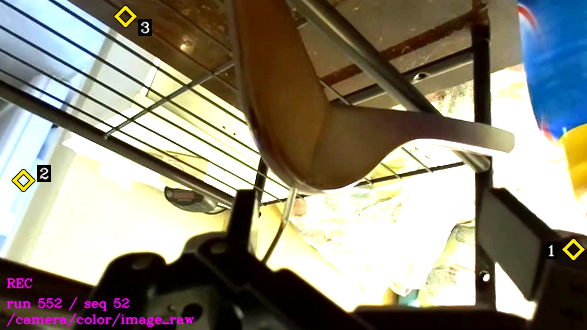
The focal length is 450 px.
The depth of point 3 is 455 mm.
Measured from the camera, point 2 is 2240 mm away.
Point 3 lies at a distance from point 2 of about 2153 mm.
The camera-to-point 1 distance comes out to 116 mm.
